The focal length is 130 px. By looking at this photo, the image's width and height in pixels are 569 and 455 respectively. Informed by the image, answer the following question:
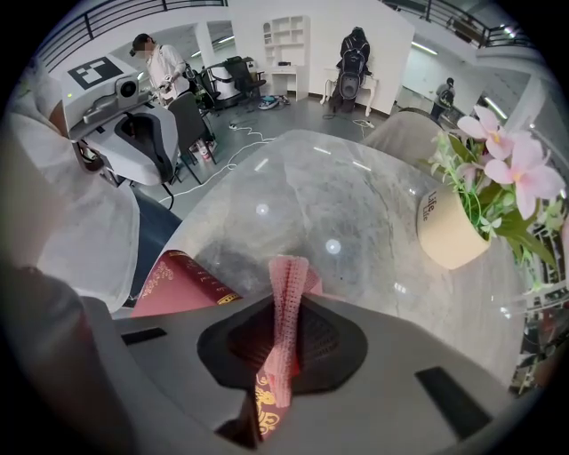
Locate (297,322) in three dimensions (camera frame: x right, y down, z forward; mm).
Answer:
(7, 65, 79)

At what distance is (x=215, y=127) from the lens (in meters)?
1.889

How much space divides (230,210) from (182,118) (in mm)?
1284

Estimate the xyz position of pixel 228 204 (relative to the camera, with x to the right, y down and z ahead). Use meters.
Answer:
(-0.087, -0.032, 0.189)

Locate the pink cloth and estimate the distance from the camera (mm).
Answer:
[286, 307], 83 mm

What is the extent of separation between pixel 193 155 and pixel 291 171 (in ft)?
6.042

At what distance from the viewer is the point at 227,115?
2115 millimetres

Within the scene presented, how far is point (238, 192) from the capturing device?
0.198m

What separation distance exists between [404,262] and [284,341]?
0.168 m

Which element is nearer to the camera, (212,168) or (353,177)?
(353,177)

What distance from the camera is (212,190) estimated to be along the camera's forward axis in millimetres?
205

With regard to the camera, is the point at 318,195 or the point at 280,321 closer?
the point at 280,321

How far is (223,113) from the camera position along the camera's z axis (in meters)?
2.229

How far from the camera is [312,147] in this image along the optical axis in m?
0.242

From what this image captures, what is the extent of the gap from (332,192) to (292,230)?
8.5 cm

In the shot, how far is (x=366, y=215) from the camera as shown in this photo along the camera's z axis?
170 mm

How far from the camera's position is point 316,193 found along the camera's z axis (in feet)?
0.622

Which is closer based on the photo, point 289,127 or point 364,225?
point 364,225
